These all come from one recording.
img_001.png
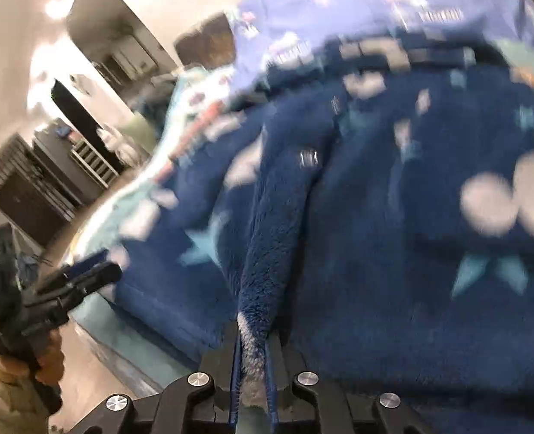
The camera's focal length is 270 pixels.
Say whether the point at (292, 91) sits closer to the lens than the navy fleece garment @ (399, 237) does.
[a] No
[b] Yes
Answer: a
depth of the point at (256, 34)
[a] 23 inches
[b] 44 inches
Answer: b
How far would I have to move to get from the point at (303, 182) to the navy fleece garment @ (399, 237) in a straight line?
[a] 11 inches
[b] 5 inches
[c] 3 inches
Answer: c
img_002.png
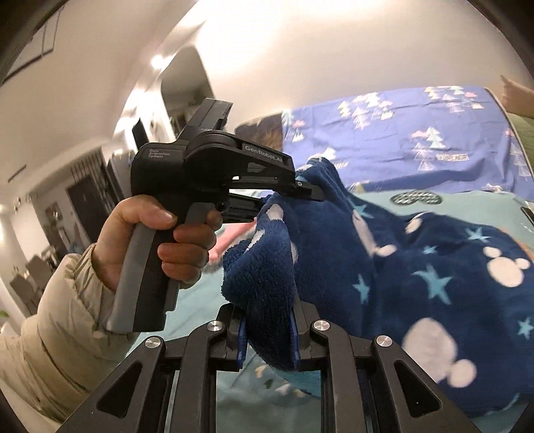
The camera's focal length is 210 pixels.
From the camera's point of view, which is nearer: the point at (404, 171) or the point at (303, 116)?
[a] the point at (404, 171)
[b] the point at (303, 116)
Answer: a
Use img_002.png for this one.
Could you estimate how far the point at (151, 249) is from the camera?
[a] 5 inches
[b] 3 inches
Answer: a
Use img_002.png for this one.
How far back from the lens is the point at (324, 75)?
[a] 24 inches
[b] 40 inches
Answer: b
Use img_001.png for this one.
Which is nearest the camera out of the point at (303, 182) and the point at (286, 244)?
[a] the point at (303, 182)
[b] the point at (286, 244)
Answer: b
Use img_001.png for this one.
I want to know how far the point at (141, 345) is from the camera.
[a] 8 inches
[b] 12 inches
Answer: a
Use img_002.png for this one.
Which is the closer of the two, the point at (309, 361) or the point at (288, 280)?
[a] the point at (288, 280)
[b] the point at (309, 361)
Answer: b
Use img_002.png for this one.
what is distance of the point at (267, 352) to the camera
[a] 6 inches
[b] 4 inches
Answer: b
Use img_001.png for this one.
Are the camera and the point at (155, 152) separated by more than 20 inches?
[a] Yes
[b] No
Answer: a
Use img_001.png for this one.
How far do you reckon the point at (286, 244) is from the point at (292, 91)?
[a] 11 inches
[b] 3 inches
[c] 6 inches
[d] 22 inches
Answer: a
